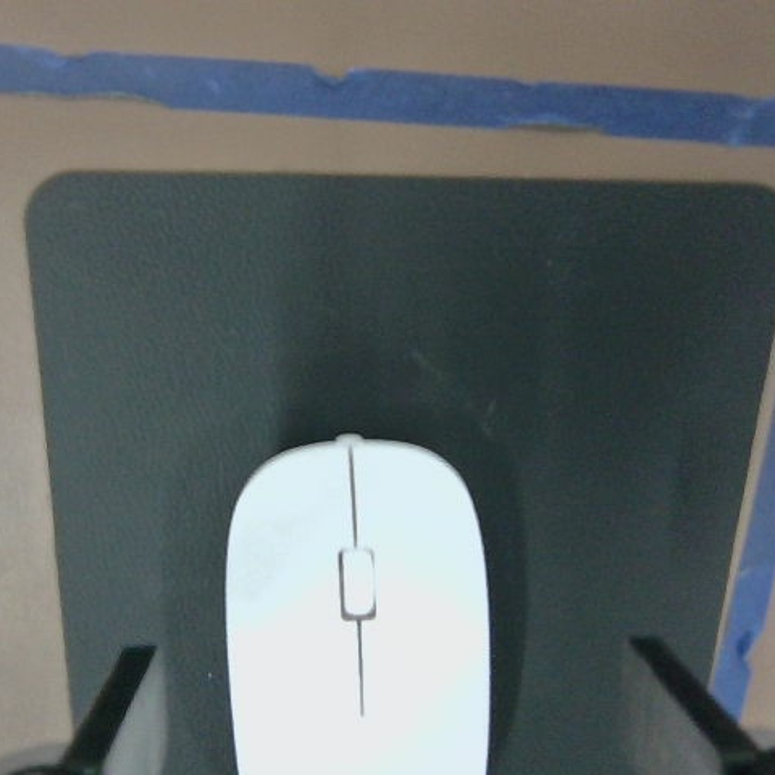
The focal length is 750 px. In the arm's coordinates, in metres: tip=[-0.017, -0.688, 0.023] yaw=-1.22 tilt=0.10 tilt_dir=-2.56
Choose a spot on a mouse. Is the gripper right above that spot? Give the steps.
Mouse: pixel (357, 596)
Where the gripper would land: (386, 656)
Offset right in the picture ~ -0.006 m
Offset up in the picture ~ 0.014 m
Picture right, in the arm's axes = (cos(yaw), sin(yaw)) = (cos(-1.22), sin(-1.22)) = (0.344, -0.939)
Picture up, in the arm's axes = (-sin(yaw), cos(yaw)) = (0.939, 0.344)
Move = offset right * picture right + offset up * picture up = -0.006 * (0.344, -0.939) + 0.014 * (0.939, 0.344) = (0.011, 0.010) m
New position = tip + move = (-0.017, -0.688) + (0.011, 0.010) = (-0.006, -0.678) m
Distance to move = sqrt(0.011**2 + 0.010**2) = 0.015 m
Lined up (within 0.02 m)? 0.015 < 0.02, so yes
